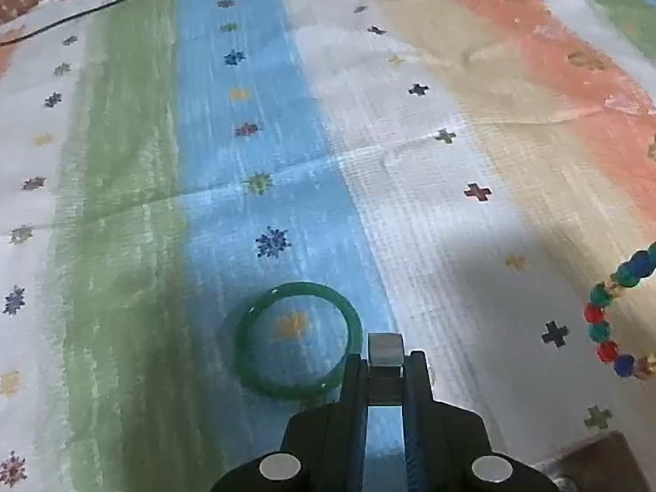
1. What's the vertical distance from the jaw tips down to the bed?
approximately 0.132 metres
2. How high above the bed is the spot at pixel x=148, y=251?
approximately 0.000 metres
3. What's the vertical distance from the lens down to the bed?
approximately 0.258 metres
